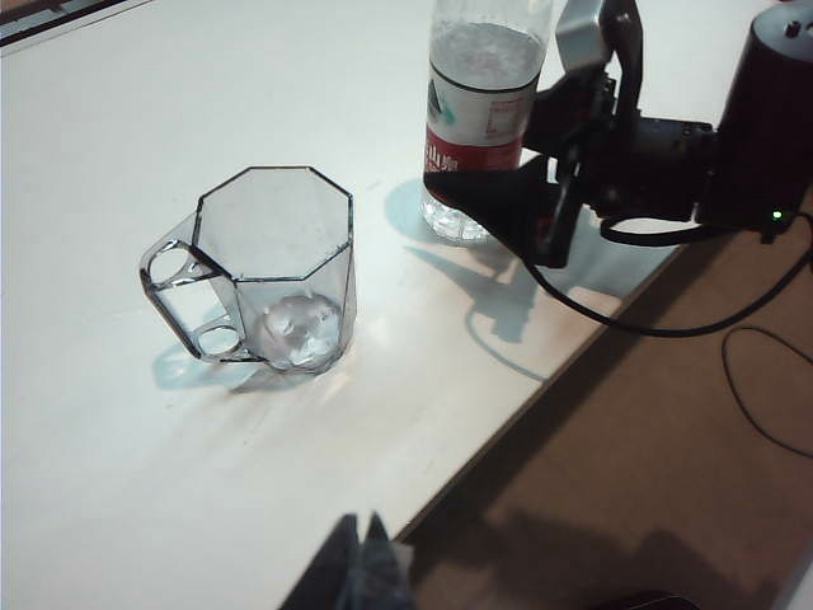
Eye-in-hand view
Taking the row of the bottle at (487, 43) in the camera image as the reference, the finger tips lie below it.
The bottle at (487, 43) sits 27.9 centimetres from the gripper's fingertips.
